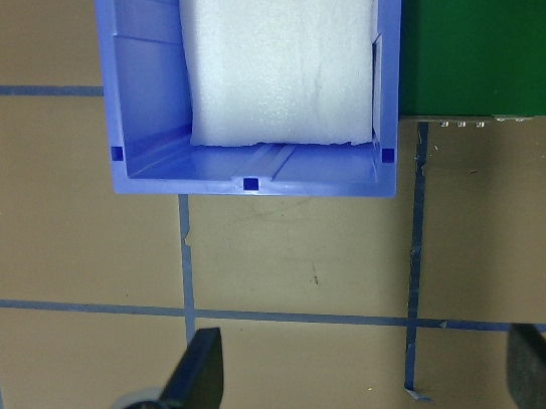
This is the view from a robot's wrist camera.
remaining stroke from the jaw tips to the bin at column 246, row 184	169 mm.
lateral correction for the bin at column 246, row 184	Left.
Fingers up or down in cam image for the bin at column 246, row 184	Up.
